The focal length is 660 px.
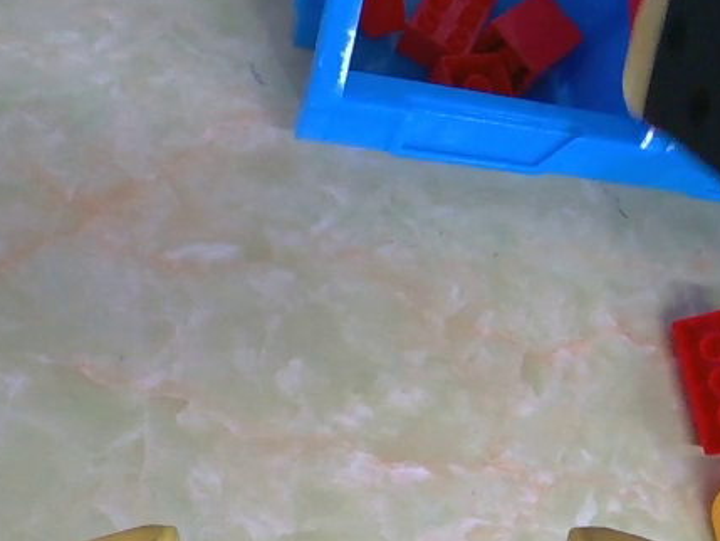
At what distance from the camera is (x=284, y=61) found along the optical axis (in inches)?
12.23

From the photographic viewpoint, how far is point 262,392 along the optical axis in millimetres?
261

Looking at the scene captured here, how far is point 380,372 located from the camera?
0.277 meters

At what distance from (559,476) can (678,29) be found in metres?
0.199

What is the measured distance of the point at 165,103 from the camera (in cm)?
28.9

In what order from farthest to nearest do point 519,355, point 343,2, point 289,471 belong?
point 519,355 → point 289,471 → point 343,2

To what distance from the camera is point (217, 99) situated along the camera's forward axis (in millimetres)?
296

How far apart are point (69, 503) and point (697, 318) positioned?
0.919 ft

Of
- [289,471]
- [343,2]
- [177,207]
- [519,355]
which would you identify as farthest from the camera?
[519,355]

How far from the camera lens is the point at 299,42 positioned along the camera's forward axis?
1.023ft

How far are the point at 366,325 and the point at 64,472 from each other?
0.130 metres

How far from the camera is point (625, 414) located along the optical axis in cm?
30.2

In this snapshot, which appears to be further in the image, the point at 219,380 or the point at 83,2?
the point at 83,2

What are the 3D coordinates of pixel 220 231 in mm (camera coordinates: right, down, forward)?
(-58, -16, 277)

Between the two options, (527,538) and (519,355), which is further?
(519,355)

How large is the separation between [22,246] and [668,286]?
0.297 meters

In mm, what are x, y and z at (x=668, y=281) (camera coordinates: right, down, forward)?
(156, 6, 332)

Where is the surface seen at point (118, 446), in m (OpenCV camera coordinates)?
(-0.090, 0.065, 0.241)

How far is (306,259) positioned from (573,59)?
0.561ft

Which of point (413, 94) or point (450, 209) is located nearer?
point (413, 94)

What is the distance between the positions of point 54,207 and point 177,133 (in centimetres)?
5.9

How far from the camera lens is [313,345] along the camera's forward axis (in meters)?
0.273

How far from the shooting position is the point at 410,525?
260 millimetres
